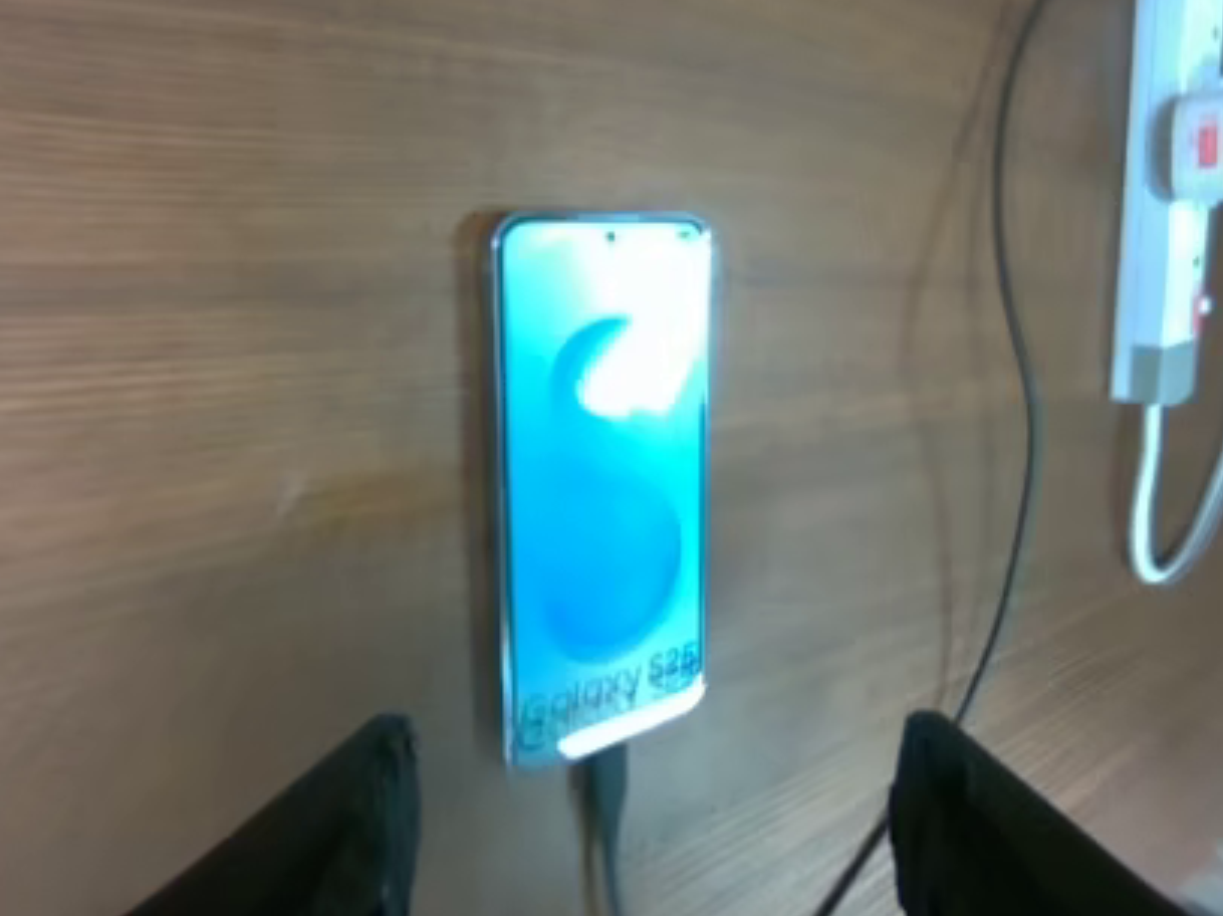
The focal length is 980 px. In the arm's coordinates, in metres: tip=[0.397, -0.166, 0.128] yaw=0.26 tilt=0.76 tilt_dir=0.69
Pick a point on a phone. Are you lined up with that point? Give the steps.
Phone: pixel (606, 278)
Spot straight below the gripper: (210, 494)
Gap right in the picture ≈ 0.097 m
Gap up in the picture ≈ 0.043 m
Picture right, in the arm's axes = (cos(yaw), sin(yaw)) = (cos(0.26), sin(0.26)) = (0.966, 0.257)
Picture up, in the arm's axes = (-sin(yaw), cos(yaw)) = (-0.257, 0.966)
Move = gap right * picture right + gap up * picture up = 0.097 * (0.966, 0.257) + 0.043 * (-0.257, 0.966) = (0.083, 0.066) m
Target = tip + move = (0.397, -0.166) + (0.083, 0.066) = (0.480, -0.100) m
Length of the move = sqrt(0.083^2 + 0.066^2) = 0.106 m
Lined up (within 0.02 m)? 0.106 >= 0.02, so no
